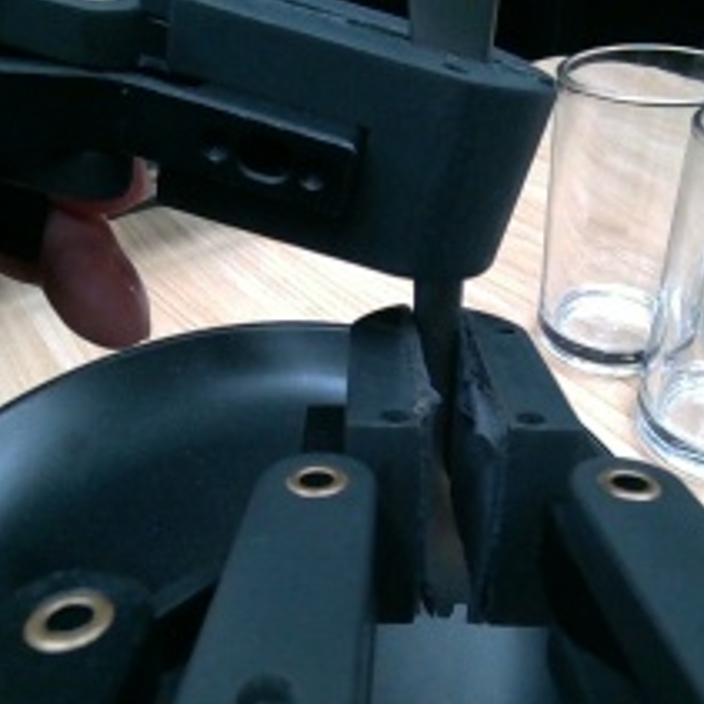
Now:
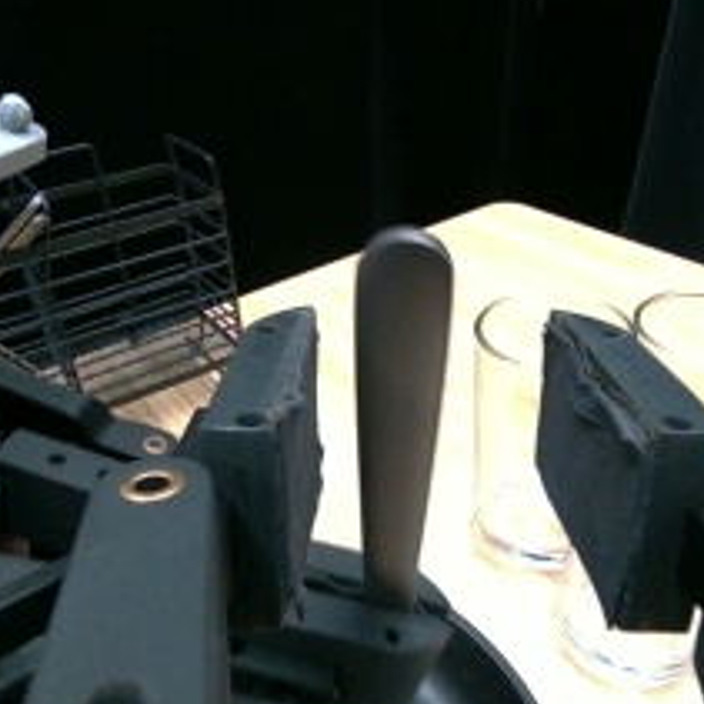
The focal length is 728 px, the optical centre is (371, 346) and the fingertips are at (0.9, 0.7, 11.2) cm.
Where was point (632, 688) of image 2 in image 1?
out of view
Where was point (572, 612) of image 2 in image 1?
[652, 406]
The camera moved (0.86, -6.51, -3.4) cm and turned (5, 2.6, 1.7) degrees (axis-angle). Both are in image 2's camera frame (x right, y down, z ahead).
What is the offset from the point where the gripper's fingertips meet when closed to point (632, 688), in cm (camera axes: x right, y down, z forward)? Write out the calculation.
Match in image 1: out of view, so can't triangulate
Depth ≈ 27.2 cm
Right of the camera = (x − centre x) × depth / focal length = (632 − 371) × 27.2 / 728 = 9.8 cm
Down from the camera = (y − centre y) × depth / focal length = (688 − 346) × 27.2 / 728 = 12.8 cm
Offset = (right, down, depth) − fingertips = (9.8, 12.8, 27.2) − (0.9, 0.7, 11.2) = (8.9, 12.1, 16.0) cm
Between the fingers? no
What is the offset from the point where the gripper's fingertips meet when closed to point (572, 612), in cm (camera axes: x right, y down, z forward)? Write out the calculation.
Match in image 1: (652, 406)
Lens distortion: small
Corrected for the turn = (652, 406) rotated by (-5, -2.6, -1.7) degrees = (620, 461)
Disparity in y = 461 − 612 = -151 px
Pixels from centre = 461 − 346 = 115 px
Depth = (focal length × move down − pixels from centre × move ahead) / disparity = (728 × (-6.51) − 115 × (-3.4)) / (-151) = (-4739.28 − (-391)) / (-151) = -4348.28 / (-151) = 28.8 cm
Right of the camera = (x − centre x) × depth / focal length = (572 − 371) × 28.8 / 728 = 8.0 cm
Down from the camera = (y − centre y) × depth / focal length = (612 − 346) × 28.8 / 728 = 10.5 cm
Offset = (right, down, depth) − fingertips = (8.0, 10.5, 28.8) − (0.9, 0.7, 11.2) = (7.1, 9.8, 17.6) cm
Between the fingers? no
